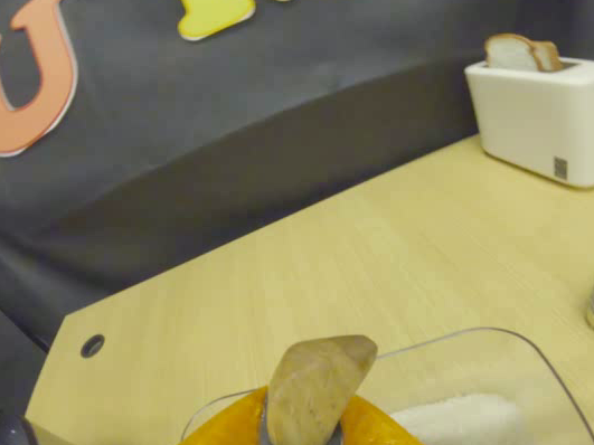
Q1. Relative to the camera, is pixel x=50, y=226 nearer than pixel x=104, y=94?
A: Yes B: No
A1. B: No

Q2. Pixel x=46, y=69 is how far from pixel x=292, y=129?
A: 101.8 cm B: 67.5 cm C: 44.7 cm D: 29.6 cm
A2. C: 44.7 cm

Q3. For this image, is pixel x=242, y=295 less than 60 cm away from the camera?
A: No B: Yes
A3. B: Yes

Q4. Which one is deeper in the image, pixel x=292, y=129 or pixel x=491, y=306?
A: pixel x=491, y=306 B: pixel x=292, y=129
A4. B: pixel x=292, y=129

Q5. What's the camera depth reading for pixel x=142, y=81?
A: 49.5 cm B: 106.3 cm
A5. A: 49.5 cm

